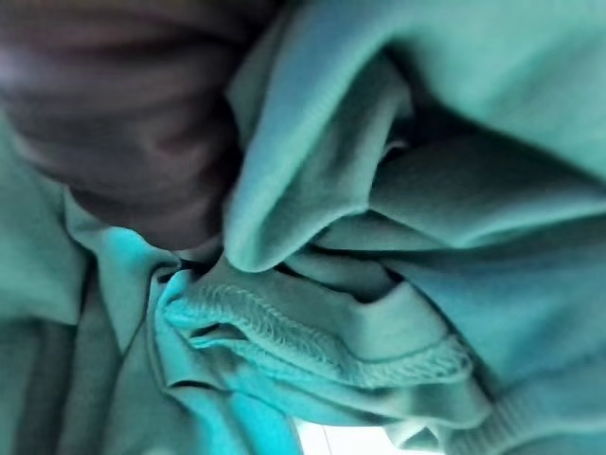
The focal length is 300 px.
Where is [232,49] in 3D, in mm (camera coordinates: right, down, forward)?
(-12, -41, 64)

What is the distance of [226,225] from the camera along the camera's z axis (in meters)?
0.076

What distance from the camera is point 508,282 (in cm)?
7.6

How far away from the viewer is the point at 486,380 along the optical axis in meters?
0.083

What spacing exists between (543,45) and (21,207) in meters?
0.142

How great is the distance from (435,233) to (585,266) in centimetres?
3.4

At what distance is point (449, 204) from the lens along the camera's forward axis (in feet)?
0.243

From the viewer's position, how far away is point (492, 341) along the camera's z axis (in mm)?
79

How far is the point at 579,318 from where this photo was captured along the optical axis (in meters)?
0.070

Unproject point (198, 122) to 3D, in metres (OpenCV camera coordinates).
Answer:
(-0.020, -0.027, 0.067)

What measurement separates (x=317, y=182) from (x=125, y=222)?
0.175 feet

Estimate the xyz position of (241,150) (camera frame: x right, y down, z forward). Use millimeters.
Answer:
(-11, -22, 73)

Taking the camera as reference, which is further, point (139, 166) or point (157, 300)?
point (157, 300)

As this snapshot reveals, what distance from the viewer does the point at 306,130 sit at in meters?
0.050

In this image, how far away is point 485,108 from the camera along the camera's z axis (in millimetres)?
64

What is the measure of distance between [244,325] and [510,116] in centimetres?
7.8

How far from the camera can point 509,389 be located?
0.264 feet

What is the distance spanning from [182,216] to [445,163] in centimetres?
6.9

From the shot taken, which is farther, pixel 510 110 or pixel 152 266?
pixel 152 266

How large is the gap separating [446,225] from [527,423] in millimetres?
57
